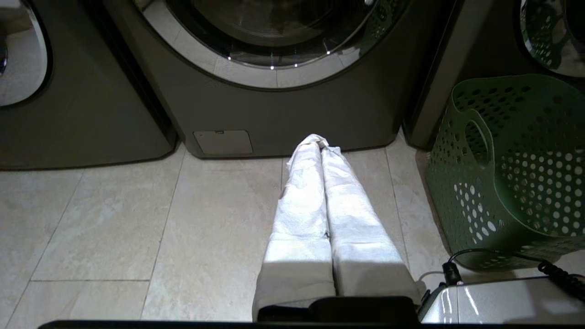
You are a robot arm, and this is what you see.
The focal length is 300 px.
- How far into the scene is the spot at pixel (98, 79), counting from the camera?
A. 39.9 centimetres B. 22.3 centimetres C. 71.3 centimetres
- C
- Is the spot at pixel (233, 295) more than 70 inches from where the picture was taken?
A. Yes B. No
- B
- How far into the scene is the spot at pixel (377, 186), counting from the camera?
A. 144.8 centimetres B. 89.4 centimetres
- B
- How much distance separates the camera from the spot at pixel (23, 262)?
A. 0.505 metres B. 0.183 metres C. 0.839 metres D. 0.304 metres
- C
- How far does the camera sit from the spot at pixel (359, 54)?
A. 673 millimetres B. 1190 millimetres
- A
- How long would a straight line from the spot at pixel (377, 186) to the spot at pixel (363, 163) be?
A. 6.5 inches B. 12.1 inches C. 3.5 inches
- C
